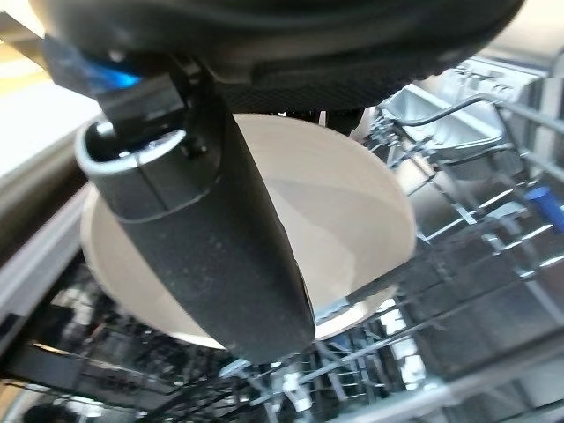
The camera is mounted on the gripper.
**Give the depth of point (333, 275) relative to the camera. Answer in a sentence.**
From the viewpoint of this photo, point (333, 275) is 21.0 cm away.

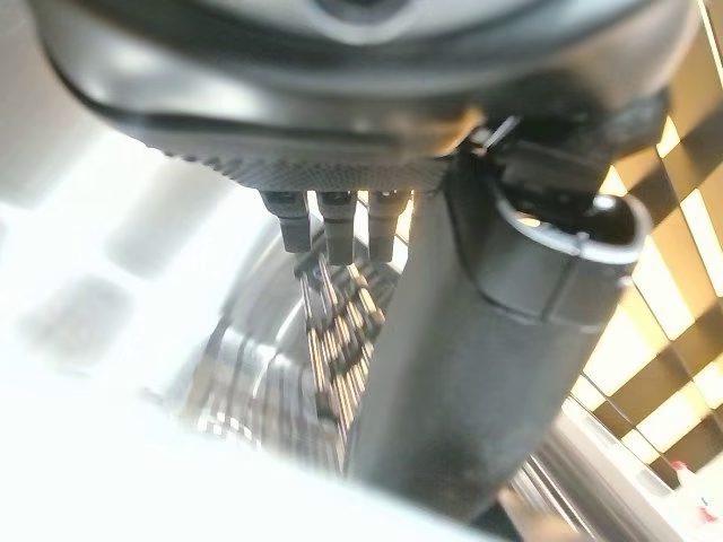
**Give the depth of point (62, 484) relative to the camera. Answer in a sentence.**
From the viewpoint of this photo, point (62, 484) is 7.0 cm away.

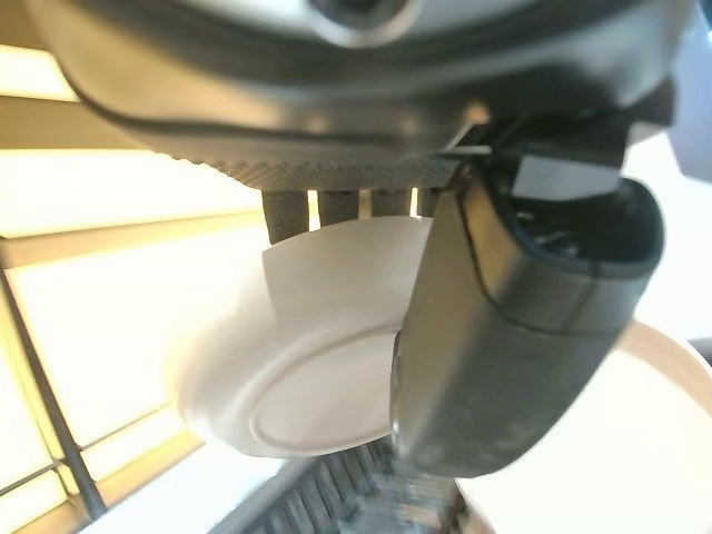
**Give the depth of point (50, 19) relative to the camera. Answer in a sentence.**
From the viewpoint of this photo, point (50, 19) is 4.1 cm away.

